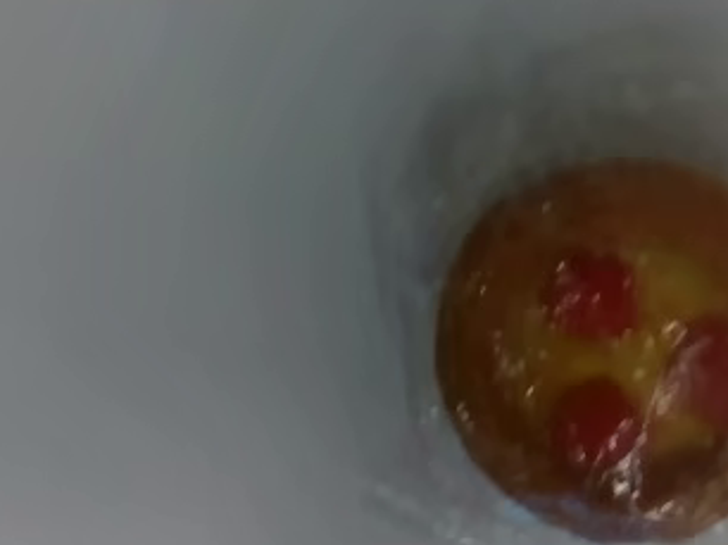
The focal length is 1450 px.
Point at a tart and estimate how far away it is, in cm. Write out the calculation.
Location: (636, 346)
Opposite edges: (635, 160), (635, 536)
Span in the image = 536 - 160 = 376 px
Real span ~ 6.8 cm
Distance = focal length * real span / span in the image = 1450 * 6.8 / 376 = 26.2 cm
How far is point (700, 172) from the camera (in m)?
0.268
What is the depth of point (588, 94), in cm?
28.0
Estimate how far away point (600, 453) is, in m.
0.261
